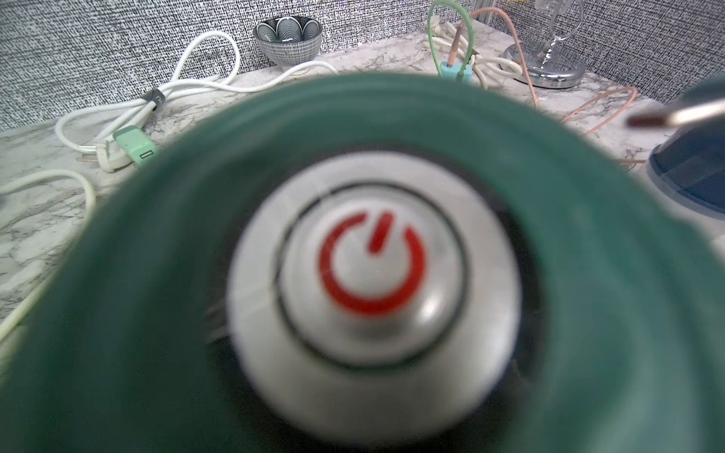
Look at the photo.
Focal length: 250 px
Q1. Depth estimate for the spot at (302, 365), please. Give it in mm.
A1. 74 millimeters

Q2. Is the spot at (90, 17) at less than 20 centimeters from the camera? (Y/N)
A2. N

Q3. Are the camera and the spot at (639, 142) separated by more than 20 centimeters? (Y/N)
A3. Y

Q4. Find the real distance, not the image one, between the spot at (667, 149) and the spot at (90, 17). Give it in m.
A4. 0.707 meters

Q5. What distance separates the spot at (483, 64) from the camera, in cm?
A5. 46.3 centimeters

